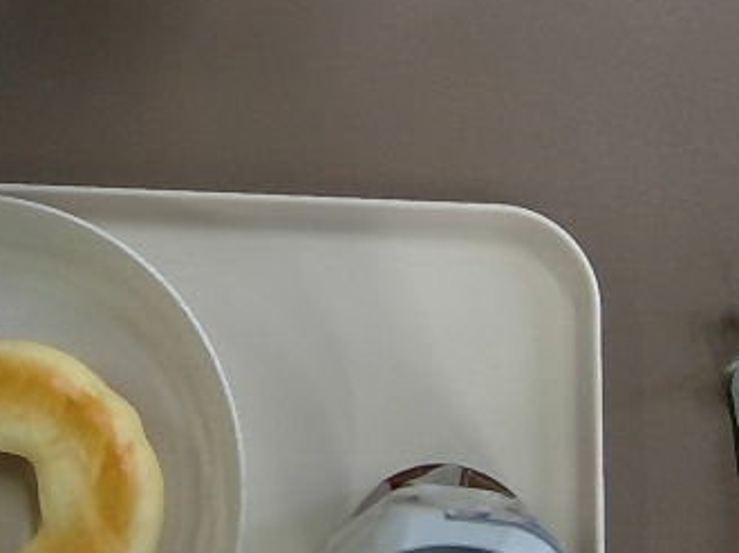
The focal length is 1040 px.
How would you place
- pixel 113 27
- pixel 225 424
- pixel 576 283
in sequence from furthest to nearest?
pixel 113 27
pixel 576 283
pixel 225 424

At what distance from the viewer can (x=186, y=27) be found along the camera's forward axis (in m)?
0.38

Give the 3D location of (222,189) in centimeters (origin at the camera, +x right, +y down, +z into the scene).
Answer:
(-5.3, -3.1, 37.0)

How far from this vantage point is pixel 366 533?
0.21m

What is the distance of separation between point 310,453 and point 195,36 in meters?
0.16

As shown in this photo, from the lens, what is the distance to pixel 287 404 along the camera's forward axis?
35.4 centimetres

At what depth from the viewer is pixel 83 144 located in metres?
0.37

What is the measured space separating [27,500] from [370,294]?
0.429 feet

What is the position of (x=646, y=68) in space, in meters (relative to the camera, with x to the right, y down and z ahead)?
(0.102, -0.077, 0.378)

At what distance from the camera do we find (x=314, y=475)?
1.145 feet

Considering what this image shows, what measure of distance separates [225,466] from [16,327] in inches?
3.52

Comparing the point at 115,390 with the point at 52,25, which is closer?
the point at 115,390

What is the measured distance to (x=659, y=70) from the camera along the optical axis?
0.38 m

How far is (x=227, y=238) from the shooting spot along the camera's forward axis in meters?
0.36

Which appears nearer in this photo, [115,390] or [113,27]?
[115,390]

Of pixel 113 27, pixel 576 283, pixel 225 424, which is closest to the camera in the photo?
pixel 225 424

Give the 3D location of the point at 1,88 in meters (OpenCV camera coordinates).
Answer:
(-0.136, -0.070, 0.379)

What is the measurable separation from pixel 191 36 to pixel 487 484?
193 millimetres

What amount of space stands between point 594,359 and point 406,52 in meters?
0.13

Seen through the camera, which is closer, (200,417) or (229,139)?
(200,417)

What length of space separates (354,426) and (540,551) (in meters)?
0.16

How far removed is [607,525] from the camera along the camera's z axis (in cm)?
34.7

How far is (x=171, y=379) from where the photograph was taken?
342mm
